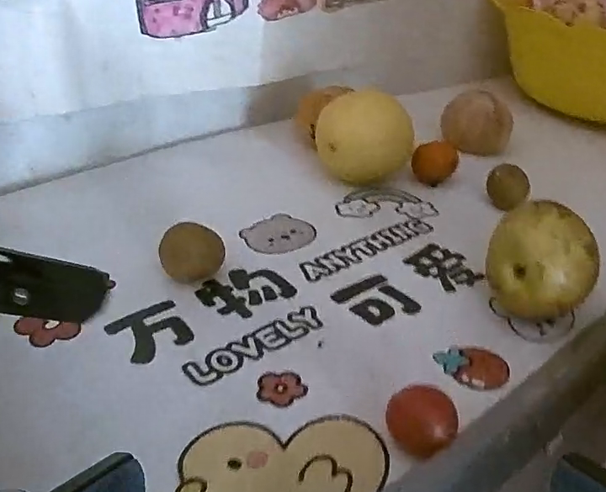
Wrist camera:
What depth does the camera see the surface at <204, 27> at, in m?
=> Maybe 0.378 metres.
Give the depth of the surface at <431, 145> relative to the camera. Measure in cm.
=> It's about 37.5 centimetres away.
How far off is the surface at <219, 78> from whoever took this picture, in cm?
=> Approximately 39.9 centimetres.
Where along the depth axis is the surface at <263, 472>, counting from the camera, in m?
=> Maybe 0.196 metres.
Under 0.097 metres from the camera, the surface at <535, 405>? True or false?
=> False
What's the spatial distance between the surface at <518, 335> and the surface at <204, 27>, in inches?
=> It comes to 10.3 inches.
